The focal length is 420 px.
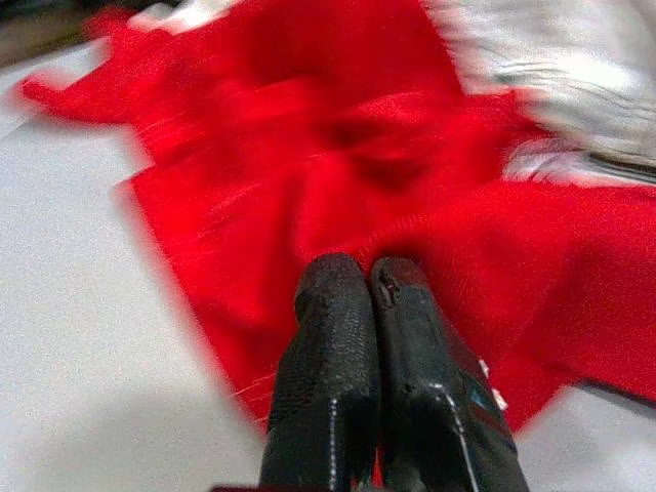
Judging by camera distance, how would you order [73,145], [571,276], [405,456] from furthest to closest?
[73,145], [571,276], [405,456]

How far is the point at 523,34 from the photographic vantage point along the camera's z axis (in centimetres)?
23.2

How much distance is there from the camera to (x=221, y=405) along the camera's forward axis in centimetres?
14.6

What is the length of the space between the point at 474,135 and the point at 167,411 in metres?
0.161

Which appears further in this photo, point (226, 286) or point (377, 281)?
point (226, 286)

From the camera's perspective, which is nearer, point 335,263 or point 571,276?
point 335,263

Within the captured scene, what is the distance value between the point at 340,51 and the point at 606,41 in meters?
0.152

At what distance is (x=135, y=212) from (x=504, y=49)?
0.719 feet

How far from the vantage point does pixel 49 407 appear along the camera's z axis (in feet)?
0.494

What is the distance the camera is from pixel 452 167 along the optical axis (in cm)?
16.7

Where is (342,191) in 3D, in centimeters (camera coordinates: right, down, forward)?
(0.5, -2.2, 16.9)

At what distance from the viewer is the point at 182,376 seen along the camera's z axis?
15.5 cm

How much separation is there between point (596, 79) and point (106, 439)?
279 mm

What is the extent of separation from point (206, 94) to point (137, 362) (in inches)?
6.98

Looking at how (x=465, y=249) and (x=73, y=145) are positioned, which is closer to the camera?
(x=465, y=249)

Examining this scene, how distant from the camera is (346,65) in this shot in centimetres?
19.9

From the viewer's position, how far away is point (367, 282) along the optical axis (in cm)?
9.1

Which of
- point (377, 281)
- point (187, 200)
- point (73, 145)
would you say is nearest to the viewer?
point (377, 281)

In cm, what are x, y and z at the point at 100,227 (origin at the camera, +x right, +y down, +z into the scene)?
(-12.1, -1.0, 21.9)

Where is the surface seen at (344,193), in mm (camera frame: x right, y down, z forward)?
(6, -21, 168)

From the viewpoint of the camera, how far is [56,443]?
14.1cm

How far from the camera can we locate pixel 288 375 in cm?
6.3

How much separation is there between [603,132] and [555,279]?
0.154 meters
